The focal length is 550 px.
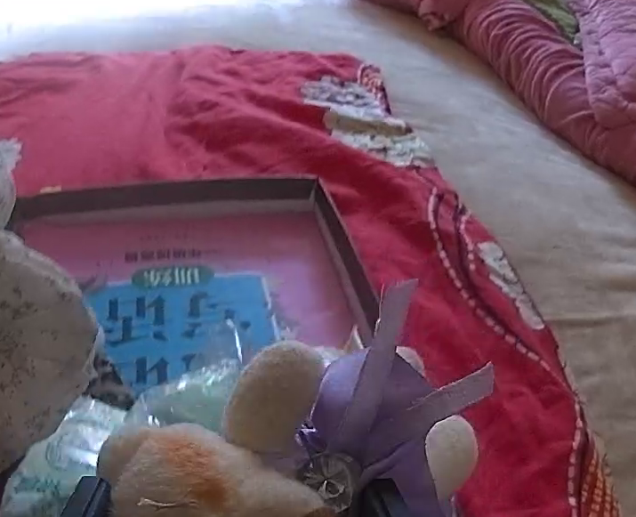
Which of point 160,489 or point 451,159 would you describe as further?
point 451,159

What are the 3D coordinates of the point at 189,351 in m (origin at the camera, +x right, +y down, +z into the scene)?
(-0.070, 0.051, 0.291)

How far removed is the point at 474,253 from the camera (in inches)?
14.58

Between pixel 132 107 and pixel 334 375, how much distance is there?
1.673ft

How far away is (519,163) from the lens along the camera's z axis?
0.556m

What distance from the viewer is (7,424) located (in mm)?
109

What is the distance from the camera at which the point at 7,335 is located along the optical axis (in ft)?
0.365

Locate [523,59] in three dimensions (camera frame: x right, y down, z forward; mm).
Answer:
(300, -293, 720)

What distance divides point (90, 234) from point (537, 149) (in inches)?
19.18

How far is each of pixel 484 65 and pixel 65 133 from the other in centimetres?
64.8

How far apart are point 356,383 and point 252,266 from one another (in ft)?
0.803

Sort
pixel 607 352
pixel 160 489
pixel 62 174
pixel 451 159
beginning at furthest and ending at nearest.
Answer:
1. pixel 451 159
2. pixel 62 174
3. pixel 607 352
4. pixel 160 489

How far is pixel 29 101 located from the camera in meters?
0.555

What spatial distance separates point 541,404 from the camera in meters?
0.286

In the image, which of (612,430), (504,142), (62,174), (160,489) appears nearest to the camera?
(160,489)

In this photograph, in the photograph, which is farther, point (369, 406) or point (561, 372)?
point (561, 372)

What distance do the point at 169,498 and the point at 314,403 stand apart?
1.46 inches

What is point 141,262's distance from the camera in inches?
13.51

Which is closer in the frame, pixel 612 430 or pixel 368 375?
pixel 368 375

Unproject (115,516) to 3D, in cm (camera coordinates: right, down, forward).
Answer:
(-4.0, 5.1, 9.6)

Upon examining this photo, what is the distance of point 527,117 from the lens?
68.1 cm

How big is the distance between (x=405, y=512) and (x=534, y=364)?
236 mm

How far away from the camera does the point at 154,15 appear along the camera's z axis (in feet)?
2.852
